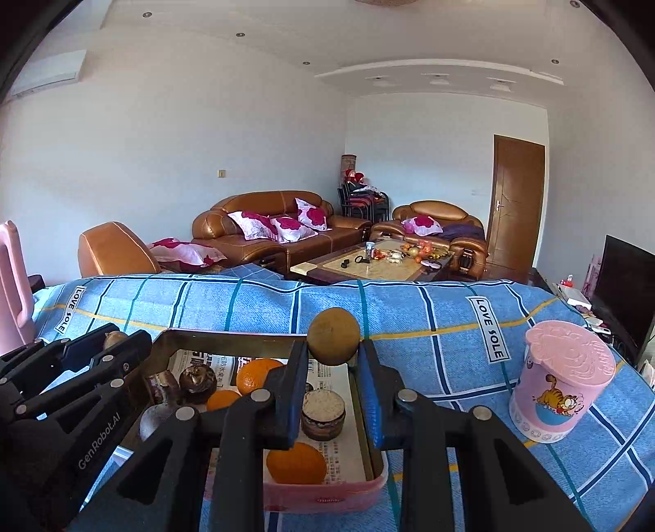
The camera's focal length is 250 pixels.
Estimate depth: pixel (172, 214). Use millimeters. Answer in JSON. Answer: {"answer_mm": 2037}
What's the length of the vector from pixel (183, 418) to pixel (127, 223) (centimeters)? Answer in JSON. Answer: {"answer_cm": 244.4}
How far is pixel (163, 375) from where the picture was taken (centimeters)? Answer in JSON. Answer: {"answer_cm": 17.7}
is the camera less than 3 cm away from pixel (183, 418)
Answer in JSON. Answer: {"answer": false}
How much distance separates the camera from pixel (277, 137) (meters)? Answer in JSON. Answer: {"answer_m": 2.894}
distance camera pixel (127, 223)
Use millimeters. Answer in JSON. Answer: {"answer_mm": 1660}
